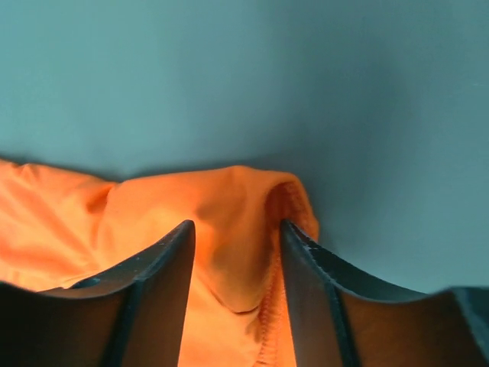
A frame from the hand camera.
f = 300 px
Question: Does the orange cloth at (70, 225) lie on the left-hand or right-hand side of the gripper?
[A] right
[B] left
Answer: B

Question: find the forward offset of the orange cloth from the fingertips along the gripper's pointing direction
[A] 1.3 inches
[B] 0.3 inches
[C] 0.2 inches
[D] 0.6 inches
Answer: A

